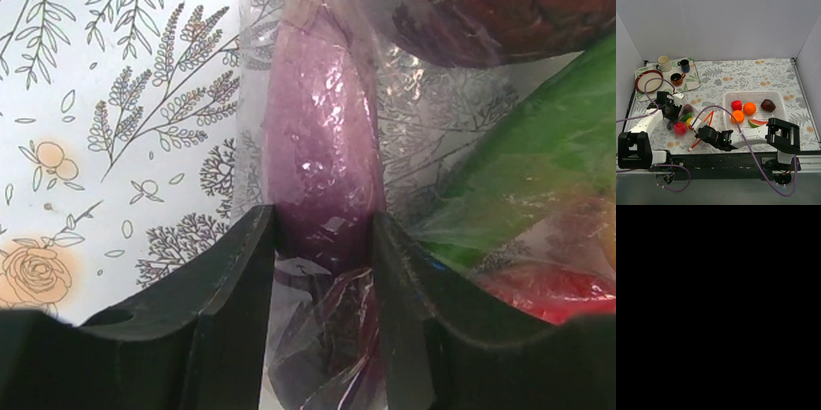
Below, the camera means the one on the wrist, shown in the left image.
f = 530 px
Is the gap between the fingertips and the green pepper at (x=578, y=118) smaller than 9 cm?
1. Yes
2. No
1. Yes
